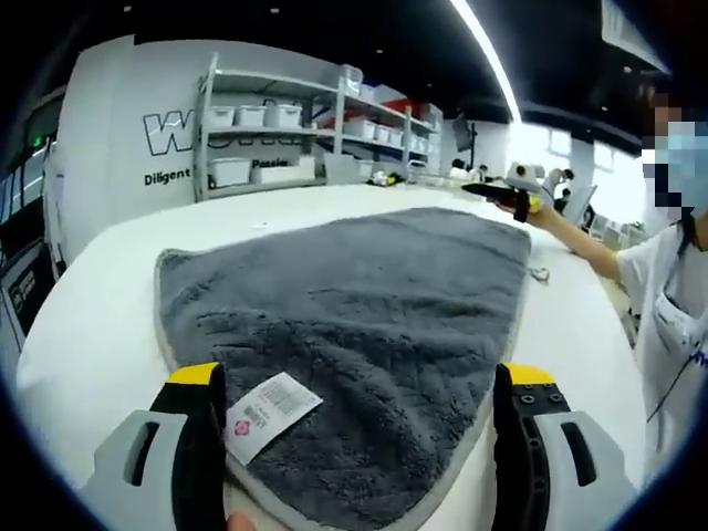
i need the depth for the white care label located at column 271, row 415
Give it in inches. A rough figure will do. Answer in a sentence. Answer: The white care label located at column 271, row 415 appears at a camera distance of 3 in.
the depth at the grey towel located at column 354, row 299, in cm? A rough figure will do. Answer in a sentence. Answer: From the lens, the grey towel located at column 354, row 299 is about 19 cm away.
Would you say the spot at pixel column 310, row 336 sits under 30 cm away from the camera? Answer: yes
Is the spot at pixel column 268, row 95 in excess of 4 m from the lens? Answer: no
